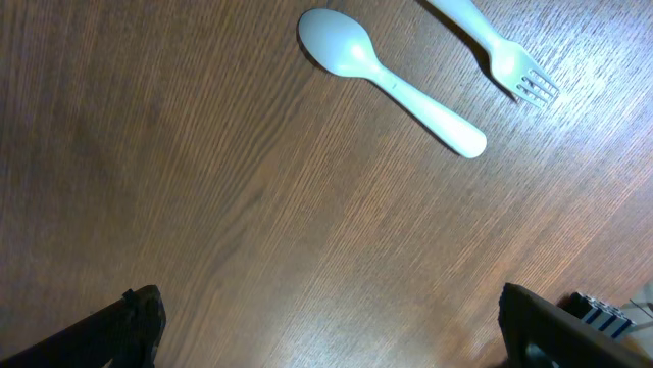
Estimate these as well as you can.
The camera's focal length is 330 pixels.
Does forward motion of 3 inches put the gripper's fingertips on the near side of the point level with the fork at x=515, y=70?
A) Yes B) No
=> A
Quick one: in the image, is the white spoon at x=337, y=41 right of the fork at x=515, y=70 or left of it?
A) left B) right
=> A
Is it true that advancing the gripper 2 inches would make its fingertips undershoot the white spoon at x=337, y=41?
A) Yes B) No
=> A
